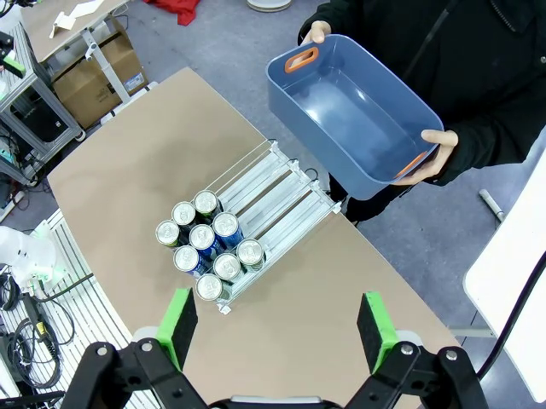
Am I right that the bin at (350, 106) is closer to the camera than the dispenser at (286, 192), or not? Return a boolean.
True
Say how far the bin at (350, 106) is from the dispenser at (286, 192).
Approximately 0.29 m.
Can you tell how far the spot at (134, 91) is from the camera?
Somewhere near 1.92 m.
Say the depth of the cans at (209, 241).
Roughly 0.59 m.
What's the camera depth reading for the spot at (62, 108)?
Roughly 1.50 m from the viewpoint.
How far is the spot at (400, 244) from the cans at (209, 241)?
About 1.41 m.
